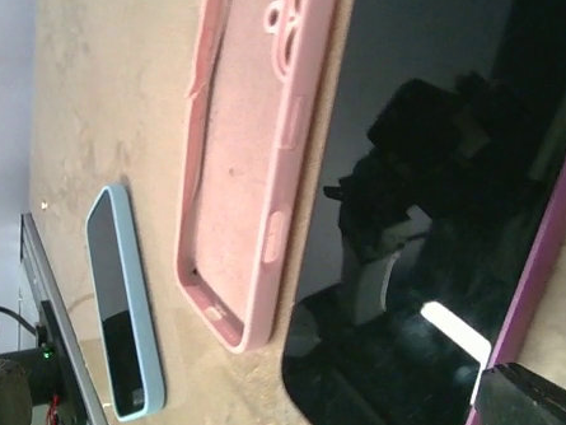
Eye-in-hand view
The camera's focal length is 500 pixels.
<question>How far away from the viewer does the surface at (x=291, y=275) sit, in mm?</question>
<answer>Maybe 182 millimetres.</answer>
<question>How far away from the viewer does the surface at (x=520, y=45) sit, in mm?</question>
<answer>Maybe 103 millimetres.</answer>
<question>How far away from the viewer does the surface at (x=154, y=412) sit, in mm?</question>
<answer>Maybe 306 millimetres.</answer>
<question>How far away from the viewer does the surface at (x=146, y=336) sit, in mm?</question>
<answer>Maybe 294 millimetres.</answer>
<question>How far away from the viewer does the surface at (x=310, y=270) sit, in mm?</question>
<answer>Maybe 163 millimetres.</answer>
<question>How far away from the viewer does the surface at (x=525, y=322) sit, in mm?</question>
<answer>Maybe 110 millimetres.</answer>
